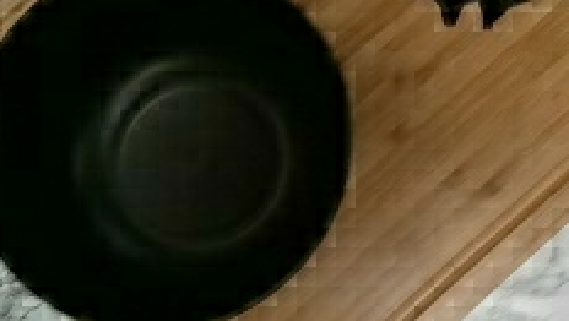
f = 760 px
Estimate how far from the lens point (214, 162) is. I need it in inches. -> 15.4 inches
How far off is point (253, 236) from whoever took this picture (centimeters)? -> 38.1 centimeters
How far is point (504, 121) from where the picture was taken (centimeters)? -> 37.7 centimeters
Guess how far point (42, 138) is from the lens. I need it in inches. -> 14.7 inches
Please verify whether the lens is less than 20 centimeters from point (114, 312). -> no
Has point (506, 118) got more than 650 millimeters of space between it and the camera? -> no
